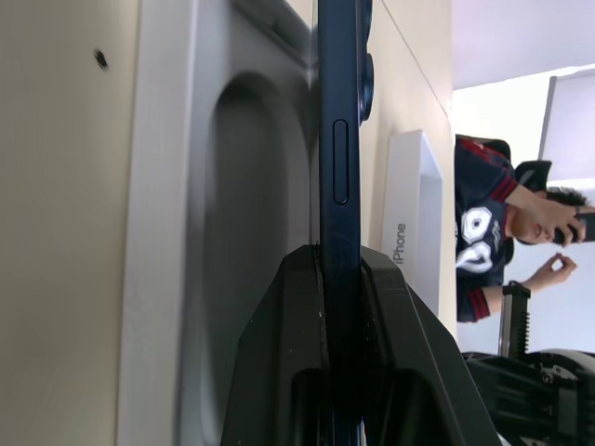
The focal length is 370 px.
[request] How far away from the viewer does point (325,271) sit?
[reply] Maybe 74 millimetres.
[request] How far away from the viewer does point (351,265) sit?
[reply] Maybe 75 millimetres.
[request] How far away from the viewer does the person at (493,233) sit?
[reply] Maybe 1006 millimetres.
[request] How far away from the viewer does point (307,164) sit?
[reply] Maybe 145 millimetres.
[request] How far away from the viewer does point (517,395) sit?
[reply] Maybe 167 millimetres.
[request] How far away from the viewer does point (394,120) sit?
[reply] Maybe 310 millimetres.
